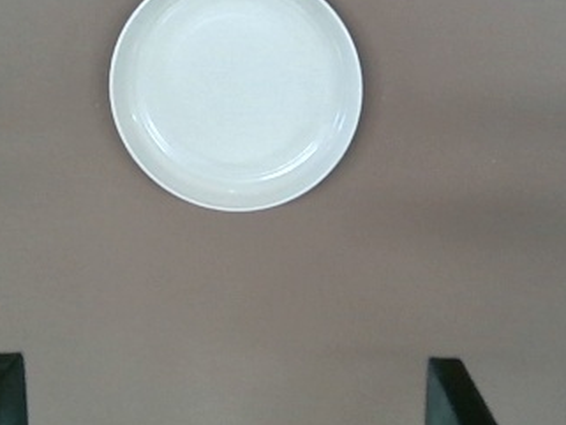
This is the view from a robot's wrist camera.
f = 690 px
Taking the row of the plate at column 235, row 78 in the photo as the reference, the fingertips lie below it.
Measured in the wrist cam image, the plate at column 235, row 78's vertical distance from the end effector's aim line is 5.1 centimeters up.
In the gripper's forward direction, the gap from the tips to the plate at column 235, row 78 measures 39.8 centimeters.
